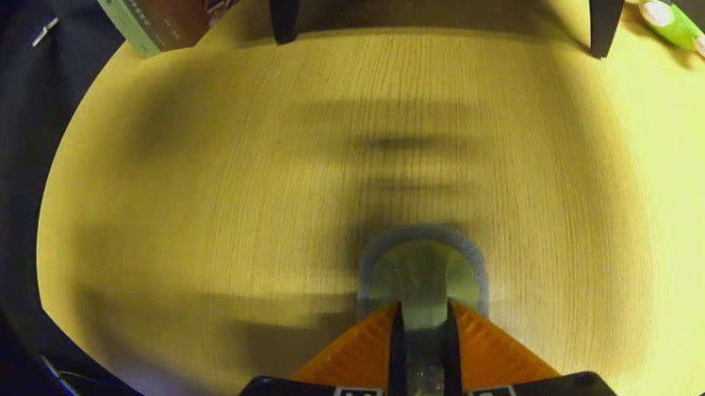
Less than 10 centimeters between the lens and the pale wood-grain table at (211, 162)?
no
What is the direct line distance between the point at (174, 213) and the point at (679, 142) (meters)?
That's roughly 0.442 meters.
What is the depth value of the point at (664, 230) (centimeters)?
Around 13.6 centimeters.
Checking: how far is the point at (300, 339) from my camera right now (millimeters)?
It's about 173 millimeters away.
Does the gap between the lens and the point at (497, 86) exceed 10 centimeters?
yes
